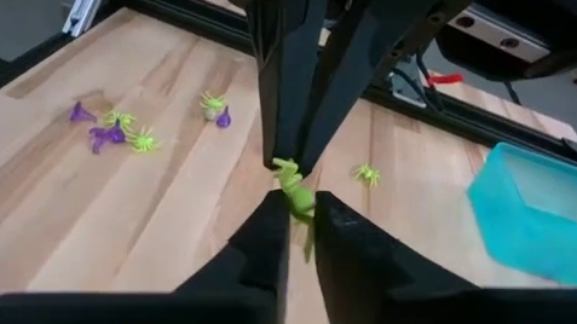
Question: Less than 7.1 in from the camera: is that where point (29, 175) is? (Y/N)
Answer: N

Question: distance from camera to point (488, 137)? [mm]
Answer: 565 mm

